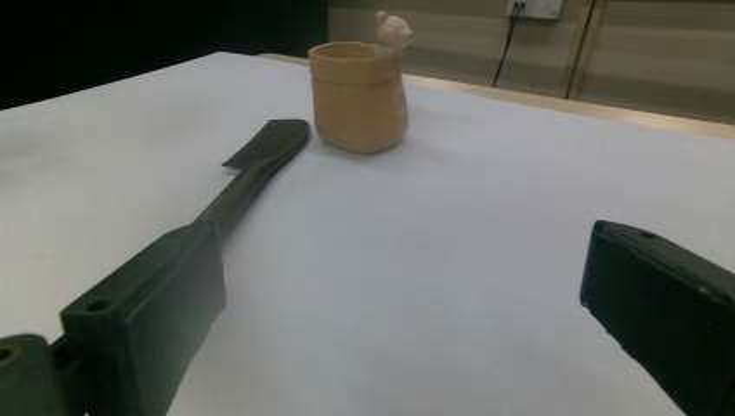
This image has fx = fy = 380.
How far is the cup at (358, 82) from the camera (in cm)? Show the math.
Physical size ≈ 7.6 cm
Edge pixels: (311, 80), (403, 84)
Apparent size = √((403 - 311)² + (84 - 80)²) = 92 px
Distance = focal length · physical size / apparent size = 380 · 7.6 / 92 = 31.4 cm
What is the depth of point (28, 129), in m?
0.395
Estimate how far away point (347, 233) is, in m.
0.239
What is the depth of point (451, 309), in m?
0.187
